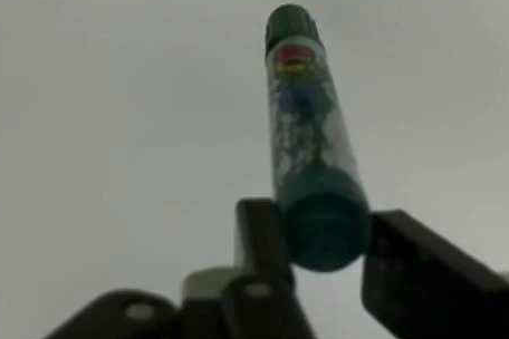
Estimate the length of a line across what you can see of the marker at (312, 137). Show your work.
Actual size ≈ 1.8 cm
Endpoints: (271, 149), (346, 128)
Apparent size = sqrt((346 - 271)^2 + (149 - 128)^2) = 78 px
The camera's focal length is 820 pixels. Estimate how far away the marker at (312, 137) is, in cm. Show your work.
Distance from the camera = focal length * actual size / apparent size = 820 * 1.8 / 78 = 18.9 cm
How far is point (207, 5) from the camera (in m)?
0.38
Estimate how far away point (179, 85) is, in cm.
38.5
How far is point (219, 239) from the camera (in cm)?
39.7
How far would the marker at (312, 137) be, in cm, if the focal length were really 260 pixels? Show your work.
Distance from the camera = focal length * actual size / apparent size = 260 * 1.8 / 78 = 6.0 cm
